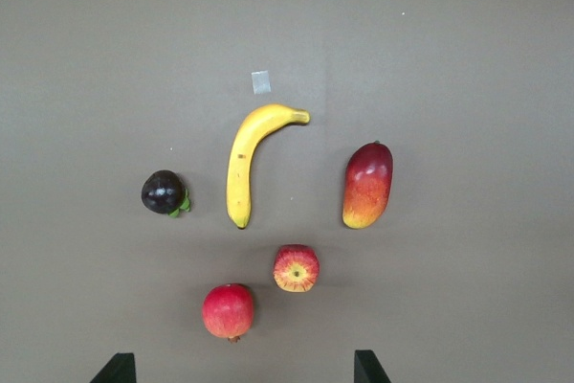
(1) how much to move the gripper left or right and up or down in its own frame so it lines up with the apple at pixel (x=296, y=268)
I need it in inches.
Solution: Shift 1.8 inches right and 1.4 inches down.
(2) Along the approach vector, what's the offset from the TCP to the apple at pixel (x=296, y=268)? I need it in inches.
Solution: Estimated 13.7 inches.
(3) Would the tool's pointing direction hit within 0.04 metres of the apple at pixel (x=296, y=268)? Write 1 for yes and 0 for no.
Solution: 0
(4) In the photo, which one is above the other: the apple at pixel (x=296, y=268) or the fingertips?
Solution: In the photo, the apple at pixel (x=296, y=268) is above the fingertips.
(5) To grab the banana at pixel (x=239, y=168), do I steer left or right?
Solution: Left!
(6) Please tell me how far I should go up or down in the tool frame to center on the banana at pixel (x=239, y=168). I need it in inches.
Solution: Move 4.0 inches up.
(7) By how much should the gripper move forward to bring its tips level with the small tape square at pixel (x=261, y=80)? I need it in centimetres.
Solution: Roughly 38.5 centimetres ahead of the tips.
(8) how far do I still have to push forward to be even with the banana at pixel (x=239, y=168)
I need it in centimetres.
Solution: About 36.3 centimetres along the axis.
